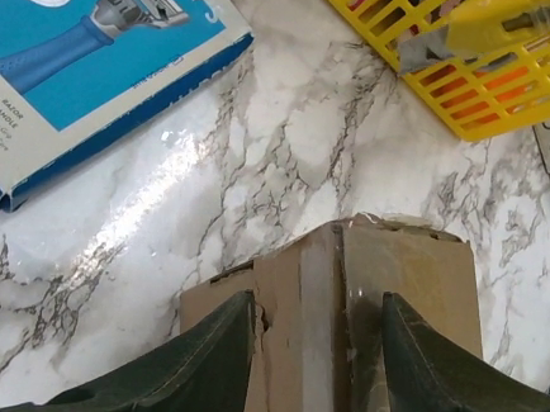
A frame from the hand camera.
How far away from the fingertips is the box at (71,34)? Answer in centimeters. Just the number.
23.3
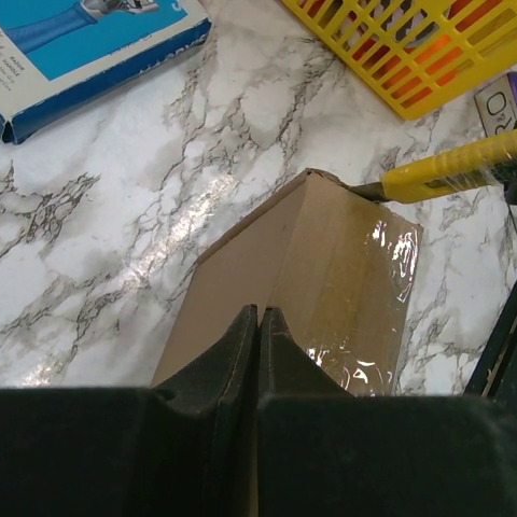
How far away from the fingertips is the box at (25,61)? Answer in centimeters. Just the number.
27.2
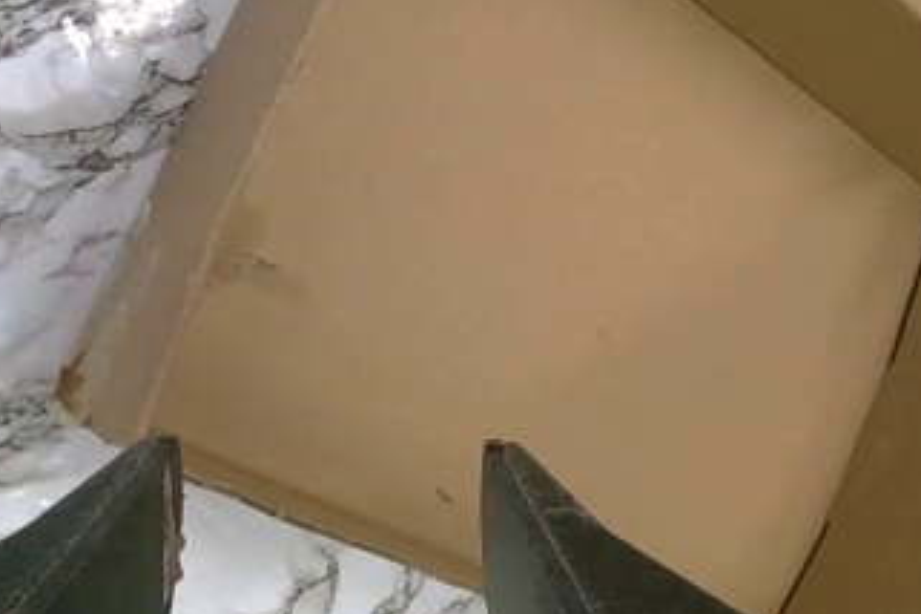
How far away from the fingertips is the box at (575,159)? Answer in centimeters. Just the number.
19.7
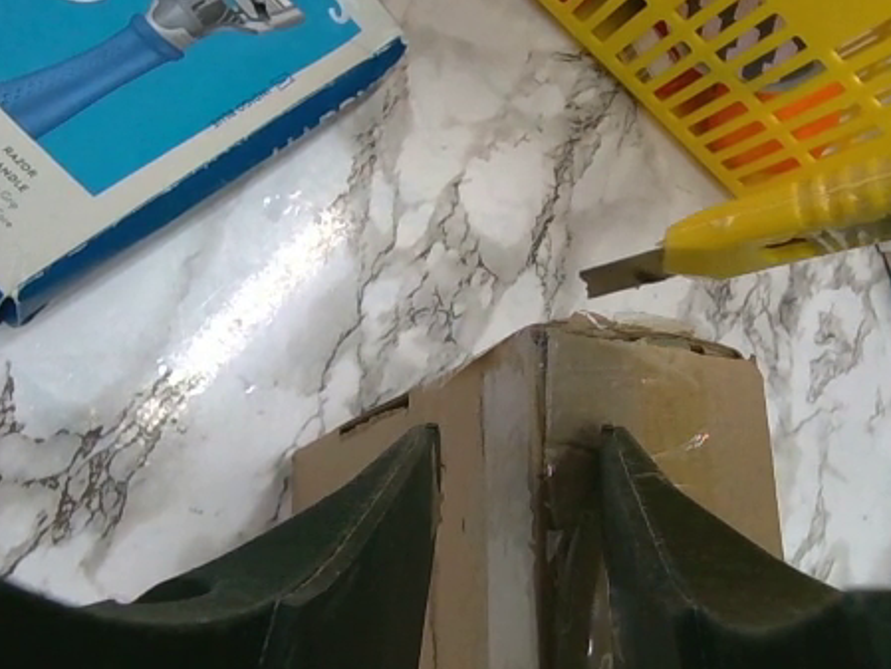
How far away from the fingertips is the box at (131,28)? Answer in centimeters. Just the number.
23.5
